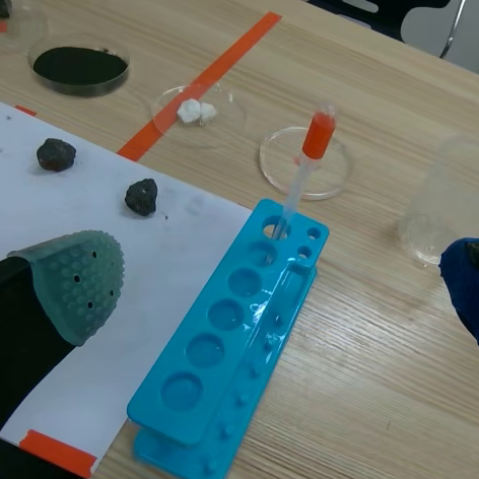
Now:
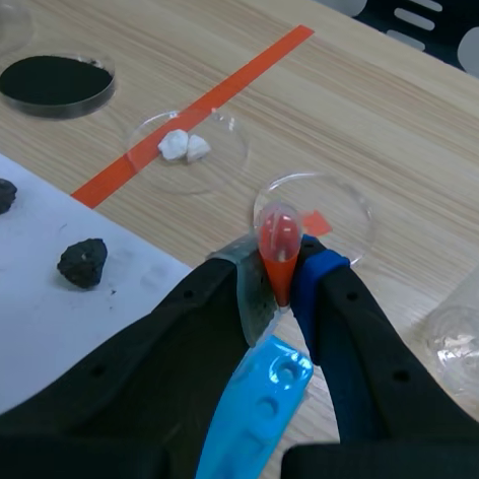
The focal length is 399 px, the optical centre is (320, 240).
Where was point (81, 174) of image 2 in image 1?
[119, 137]
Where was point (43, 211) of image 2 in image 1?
[98, 165]
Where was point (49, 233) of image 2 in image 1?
[107, 181]
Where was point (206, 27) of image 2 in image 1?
[192, 17]
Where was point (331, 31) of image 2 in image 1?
[295, 16]
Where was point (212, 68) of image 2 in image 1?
[204, 51]
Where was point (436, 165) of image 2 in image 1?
[392, 118]
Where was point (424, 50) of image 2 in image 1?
[372, 28]
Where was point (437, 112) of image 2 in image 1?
[389, 77]
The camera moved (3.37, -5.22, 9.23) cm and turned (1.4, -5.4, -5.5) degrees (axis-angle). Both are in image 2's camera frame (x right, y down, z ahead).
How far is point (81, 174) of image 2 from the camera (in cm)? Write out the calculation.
In image 1: (119, 137)
Lens distortion: small
With the camera's turn undone = (119, 137) rotated by (-1.4, 5.4, 5.5) degrees = (175, 135)
Shift in x = 175 − 81 = 94 px
Pixels from centre = 175 − 320 = -145 px
Depth = (focal length × move right − pixels from centre × move ahead) / shift = (399 × 3.37 − (-145) × 9.23) / 94 = (1344.63 − (-1338.35)) / 94 = 2682.98 / 94 = 28.5 cm
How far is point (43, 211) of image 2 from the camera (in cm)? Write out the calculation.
In image 1: (98, 165)
Lens distortion: too large to triangulate
Estimated depth ≈ 26.0 cm
